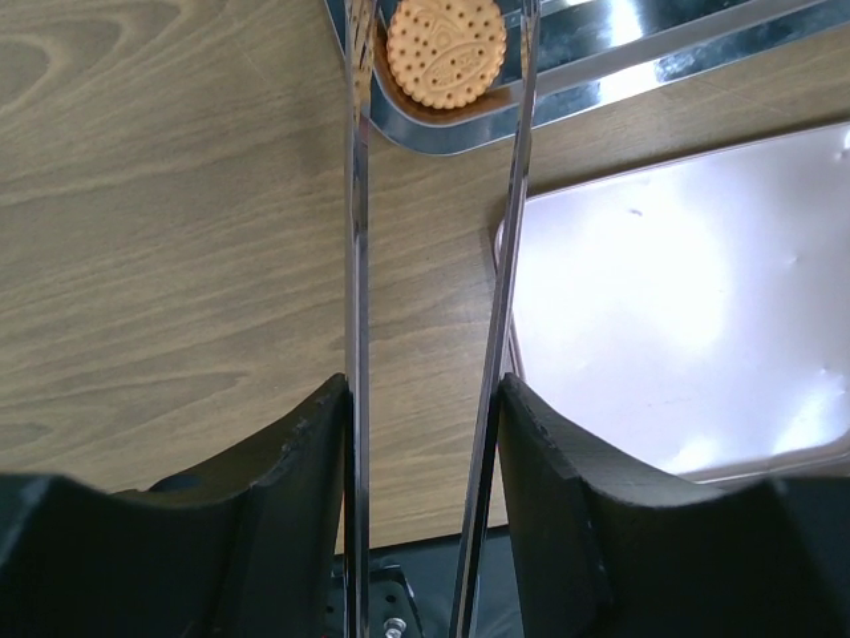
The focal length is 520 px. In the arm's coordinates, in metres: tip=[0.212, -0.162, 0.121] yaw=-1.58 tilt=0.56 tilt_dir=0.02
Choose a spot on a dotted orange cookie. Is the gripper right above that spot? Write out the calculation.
Dotted orange cookie: at (444, 43)
Where the gripper would land: (431, 285)
Gap right in the image ≈ 0.007 m
Gap up in the image ≈ 0.104 m
Image right, in the arm's axes = (cos(yaw), sin(yaw)) = (cos(-1.58), sin(-1.58)) = (-0.009, -1.000)
Image up, in the arm's axes = (-sin(yaw), cos(yaw)) = (1.000, -0.009)
Move = gap right × image right + gap up × image up = 0.007 × (-0.009, -1.000) + 0.104 × (1.000, -0.009) = (0.104, -0.008) m
Goal = tip + move = (0.212, -0.162) + (0.104, -0.008) = (0.316, -0.170) m
Length of the move = √(0.104² + (-0.008)²) = 0.104 m
Lined up (within 0.02 m)? 0.104 ≥ 0.02, so no
